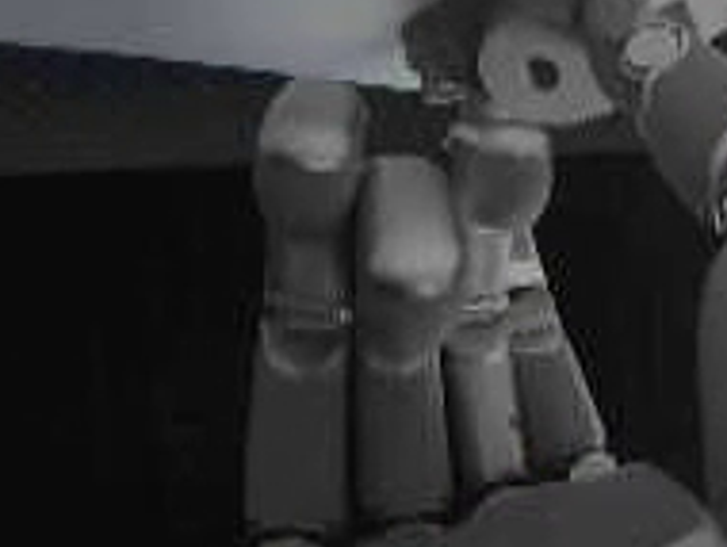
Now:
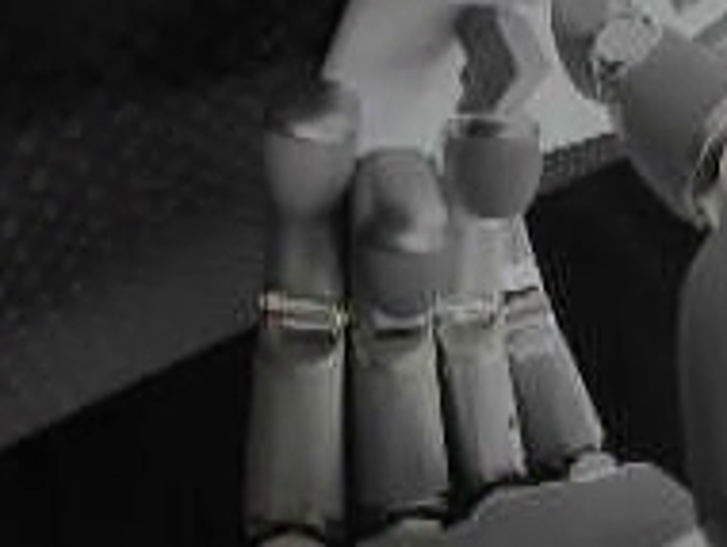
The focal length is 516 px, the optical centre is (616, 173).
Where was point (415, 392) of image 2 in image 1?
moved
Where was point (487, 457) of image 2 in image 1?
moved
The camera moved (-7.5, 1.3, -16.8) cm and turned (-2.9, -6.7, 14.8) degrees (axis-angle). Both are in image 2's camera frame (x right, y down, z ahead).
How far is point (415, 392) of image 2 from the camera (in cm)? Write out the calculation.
Same point in image 1: it moved, so can't triangulate
Depth ≈ 8.9 cm
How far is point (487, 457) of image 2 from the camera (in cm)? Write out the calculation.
Same point in image 1: it moved, so can't triangulate
Depth ≈ 9.6 cm
